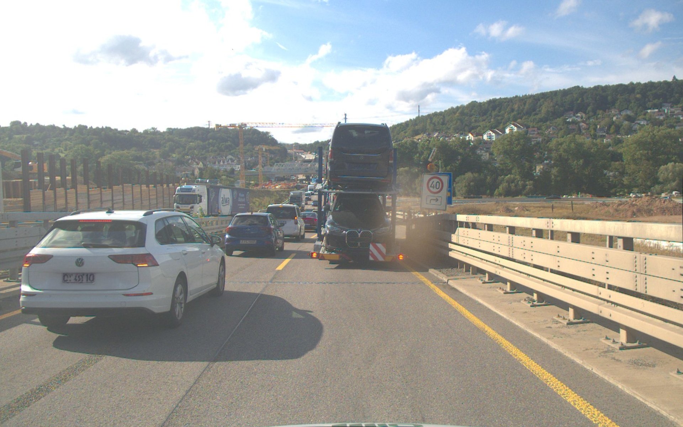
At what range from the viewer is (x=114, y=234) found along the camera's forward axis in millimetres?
6438

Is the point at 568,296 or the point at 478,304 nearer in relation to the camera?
the point at 568,296

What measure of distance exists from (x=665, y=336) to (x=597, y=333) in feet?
5.06

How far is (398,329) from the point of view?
24.3 feet

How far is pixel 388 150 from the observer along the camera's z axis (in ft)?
50.7

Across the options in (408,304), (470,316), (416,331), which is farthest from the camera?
(408,304)

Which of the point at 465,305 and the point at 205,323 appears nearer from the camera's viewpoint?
the point at 205,323

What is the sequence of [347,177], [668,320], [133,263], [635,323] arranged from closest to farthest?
1. [668,320]
2. [635,323]
3. [133,263]
4. [347,177]

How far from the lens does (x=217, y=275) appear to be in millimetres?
9521

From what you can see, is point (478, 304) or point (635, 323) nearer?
point (635, 323)

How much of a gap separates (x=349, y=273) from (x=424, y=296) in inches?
160

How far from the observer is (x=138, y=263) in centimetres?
635

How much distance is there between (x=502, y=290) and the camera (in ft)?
33.6

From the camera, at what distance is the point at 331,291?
35.0ft

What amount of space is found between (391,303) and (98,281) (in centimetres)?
464

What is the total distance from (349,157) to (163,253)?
907cm

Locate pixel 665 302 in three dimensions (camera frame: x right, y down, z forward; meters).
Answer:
(2.93, 0.82, 5.30)

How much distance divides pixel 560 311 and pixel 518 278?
127 centimetres

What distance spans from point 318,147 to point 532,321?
11.7 m

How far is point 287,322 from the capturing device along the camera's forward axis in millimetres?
7864

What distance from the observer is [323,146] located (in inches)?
727

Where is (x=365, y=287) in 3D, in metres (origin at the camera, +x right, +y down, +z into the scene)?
(0.37, 1.46, 11.29)

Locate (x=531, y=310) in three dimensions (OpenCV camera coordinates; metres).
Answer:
(2.67, 1.39, 8.34)
